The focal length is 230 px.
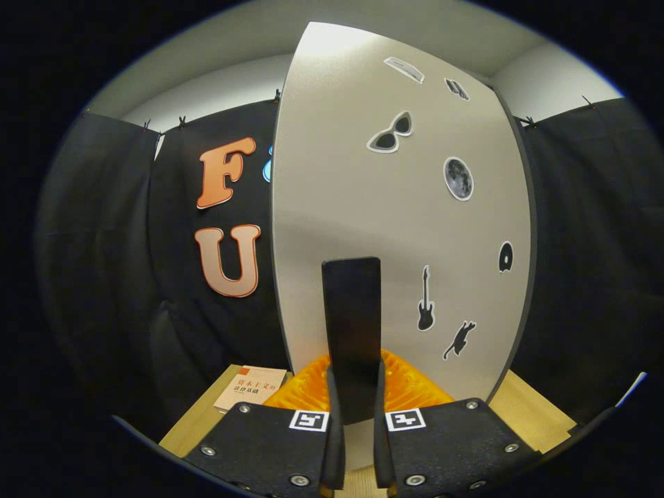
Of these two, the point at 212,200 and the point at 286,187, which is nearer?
the point at 286,187

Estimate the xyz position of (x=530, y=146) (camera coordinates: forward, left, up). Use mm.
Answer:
(678, -958, 618)

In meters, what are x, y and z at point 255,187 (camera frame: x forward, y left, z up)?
(0.736, 0.270, 0.247)

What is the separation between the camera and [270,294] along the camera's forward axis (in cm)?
71.2

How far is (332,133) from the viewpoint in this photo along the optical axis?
15.2 cm

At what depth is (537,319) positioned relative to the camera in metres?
0.659

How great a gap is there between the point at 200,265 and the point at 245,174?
1.360 ft

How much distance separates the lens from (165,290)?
736 millimetres

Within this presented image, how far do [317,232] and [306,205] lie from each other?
2.3 centimetres

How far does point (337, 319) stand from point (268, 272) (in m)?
0.622

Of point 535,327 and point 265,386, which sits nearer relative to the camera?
point 265,386

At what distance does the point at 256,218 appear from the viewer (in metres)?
0.723

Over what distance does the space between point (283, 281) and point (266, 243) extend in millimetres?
598

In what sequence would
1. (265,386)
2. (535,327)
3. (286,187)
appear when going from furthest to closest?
(535,327), (265,386), (286,187)

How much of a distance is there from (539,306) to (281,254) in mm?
1124

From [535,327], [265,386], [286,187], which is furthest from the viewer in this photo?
[535,327]

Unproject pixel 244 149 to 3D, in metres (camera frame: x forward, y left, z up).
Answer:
(0.759, 0.350, 0.446)

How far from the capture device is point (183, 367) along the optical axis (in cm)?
67.8

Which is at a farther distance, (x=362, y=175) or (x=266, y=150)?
(x=266, y=150)

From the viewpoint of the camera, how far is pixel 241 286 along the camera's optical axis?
28.50 inches

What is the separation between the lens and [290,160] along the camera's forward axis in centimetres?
14.6

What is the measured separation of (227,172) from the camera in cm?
75.5

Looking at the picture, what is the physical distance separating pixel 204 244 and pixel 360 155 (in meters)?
0.772
